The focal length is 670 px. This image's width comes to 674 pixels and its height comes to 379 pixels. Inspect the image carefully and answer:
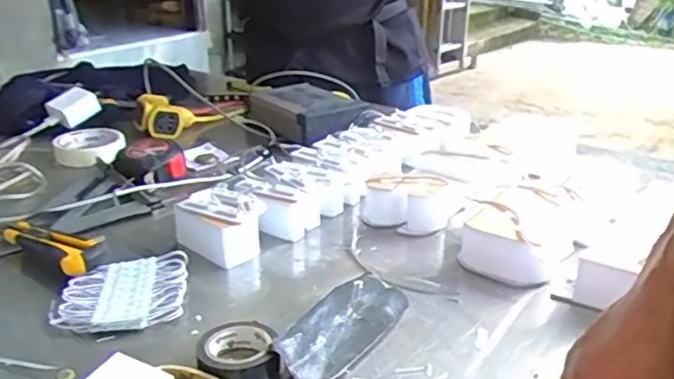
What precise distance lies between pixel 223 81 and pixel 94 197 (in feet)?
1.766

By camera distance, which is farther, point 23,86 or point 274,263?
point 23,86

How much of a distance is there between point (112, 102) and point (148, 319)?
0.588m

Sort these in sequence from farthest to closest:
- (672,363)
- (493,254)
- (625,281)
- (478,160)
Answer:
(478,160) > (493,254) > (625,281) > (672,363)

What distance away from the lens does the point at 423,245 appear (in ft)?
2.261

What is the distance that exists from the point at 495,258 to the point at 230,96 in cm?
67.7

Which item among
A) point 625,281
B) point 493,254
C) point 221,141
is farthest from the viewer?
point 221,141

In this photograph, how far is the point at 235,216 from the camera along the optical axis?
62.7 cm

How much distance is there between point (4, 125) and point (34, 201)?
0.310 meters

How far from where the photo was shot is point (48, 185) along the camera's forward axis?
803 millimetres

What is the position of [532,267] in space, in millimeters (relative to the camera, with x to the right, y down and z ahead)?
(175, 70, 598)

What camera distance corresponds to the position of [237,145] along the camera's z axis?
105.3 cm

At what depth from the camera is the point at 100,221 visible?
71.6cm

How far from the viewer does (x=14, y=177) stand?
2.742 ft

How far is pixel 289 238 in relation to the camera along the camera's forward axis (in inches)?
27.74

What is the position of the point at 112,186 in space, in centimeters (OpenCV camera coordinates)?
(-26.3, -0.4, 78.0)

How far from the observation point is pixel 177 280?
0.588 meters

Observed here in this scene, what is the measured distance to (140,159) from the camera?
797 mm

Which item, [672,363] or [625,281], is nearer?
[672,363]

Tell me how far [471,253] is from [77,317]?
13.72 inches

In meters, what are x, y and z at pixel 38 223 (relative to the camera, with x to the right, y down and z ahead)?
(-0.312, 0.036, 0.698)

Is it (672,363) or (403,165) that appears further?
(403,165)

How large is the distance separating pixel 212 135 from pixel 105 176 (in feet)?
0.834
